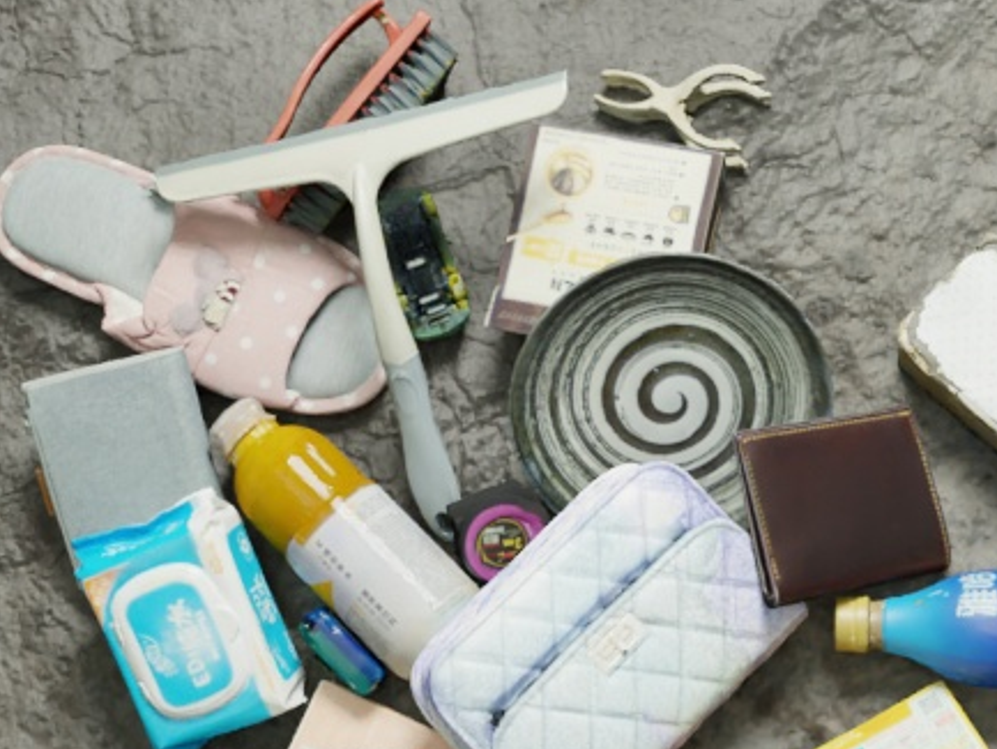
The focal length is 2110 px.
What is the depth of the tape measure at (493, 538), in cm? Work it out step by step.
Opposite edges: (454, 557), (532, 489)
Real span ≈ 5.8 cm
Apparent span = √((532 − 454)² + (557 − 489)²) = 103 px
Distance = focal length × real span / apparent span = 2110 × 5.8 / 103 = 118.8 cm
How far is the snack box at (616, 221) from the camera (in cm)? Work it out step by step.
Opposite edges: (564, 127), (520, 335)
Real span ≈ 12.2 cm
Apparent span = √((564 − 520)² + (335 − 127)²) = 213 px
Distance = focal length × real span / apparent span = 2110 × 12.2 / 213 = 120.9 cm
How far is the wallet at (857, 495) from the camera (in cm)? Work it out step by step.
Opposite edges: (751, 527), (936, 494)
Real span ≈ 10.2 cm
Apparent span = √((936 − 751)² + (527 − 494)²) = 188 px
Distance = focal length × real span / apparent span = 2110 × 10.2 / 188 = 114.5 cm
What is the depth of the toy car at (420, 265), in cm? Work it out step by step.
Opposite edges: (395, 191), (449, 337)
Real span ≈ 9.1 cm
Apparent span = √((449 − 395)² + (337 − 191)²) = 156 px
Distance = focal length × real span / apparent span = 2110 × 9.1 / 156 = 123.1 cm
